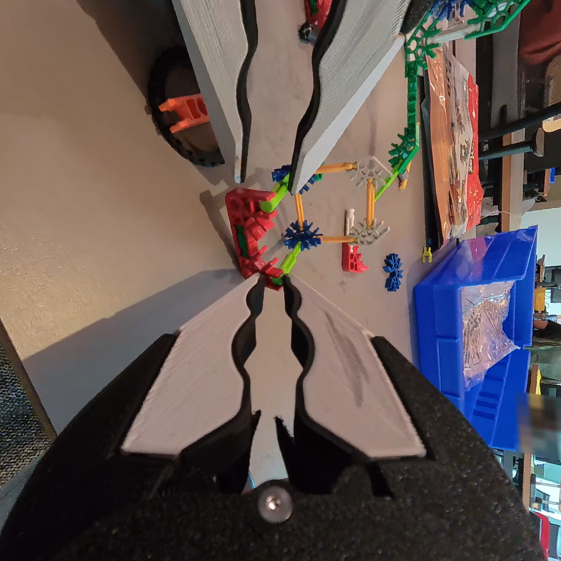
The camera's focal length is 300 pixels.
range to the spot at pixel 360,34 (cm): 10.0
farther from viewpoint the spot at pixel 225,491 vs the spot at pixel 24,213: spot at pixel 225,491
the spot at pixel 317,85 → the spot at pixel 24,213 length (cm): 10.4
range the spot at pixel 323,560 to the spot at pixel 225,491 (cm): 12.3
